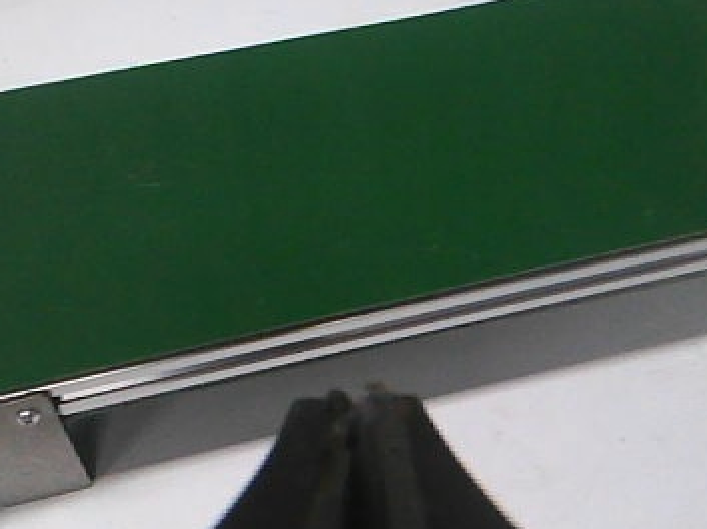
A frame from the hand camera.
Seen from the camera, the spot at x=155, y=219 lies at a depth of 37.0 cm.
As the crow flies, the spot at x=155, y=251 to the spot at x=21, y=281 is 4.8 cm.
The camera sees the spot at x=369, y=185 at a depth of 37.8 cm.
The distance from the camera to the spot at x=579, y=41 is 42.5 cm.
